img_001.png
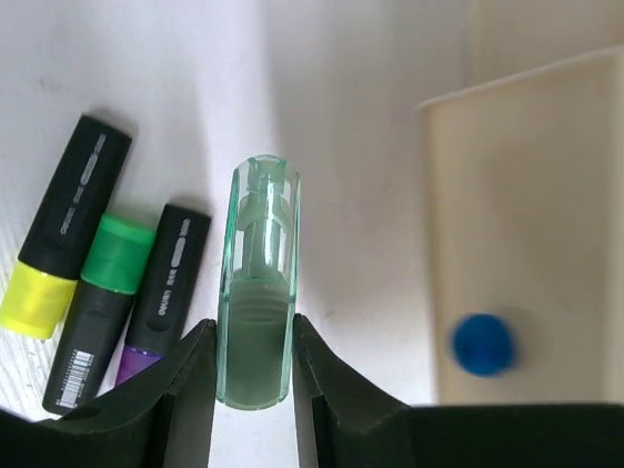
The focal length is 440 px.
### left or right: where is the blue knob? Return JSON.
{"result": "right"}

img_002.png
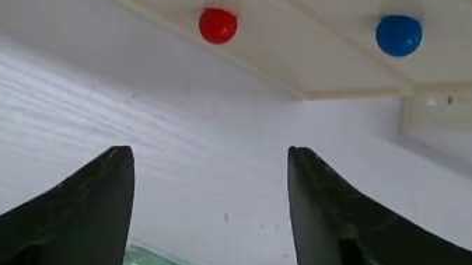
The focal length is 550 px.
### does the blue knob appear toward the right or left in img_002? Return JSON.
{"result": "right"}

